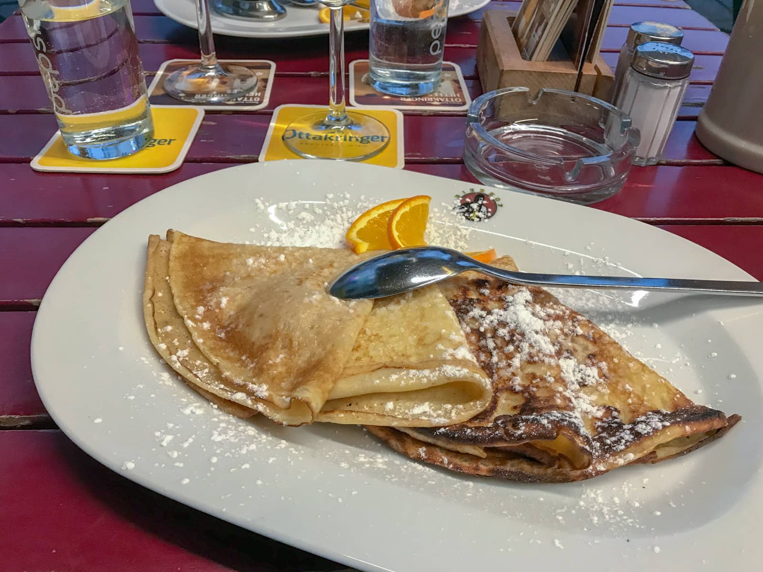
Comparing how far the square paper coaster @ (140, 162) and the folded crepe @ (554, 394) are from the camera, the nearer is the folded crepe.
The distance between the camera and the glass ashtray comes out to 51.1 cm.
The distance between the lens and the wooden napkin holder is 51.3 cm.
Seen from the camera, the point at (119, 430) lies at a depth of 30.4 cm.
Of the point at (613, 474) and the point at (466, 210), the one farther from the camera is the point at (466, 210).
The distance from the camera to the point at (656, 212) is 46.0 cm.
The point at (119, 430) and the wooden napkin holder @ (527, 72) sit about 35.1 cm from each other.
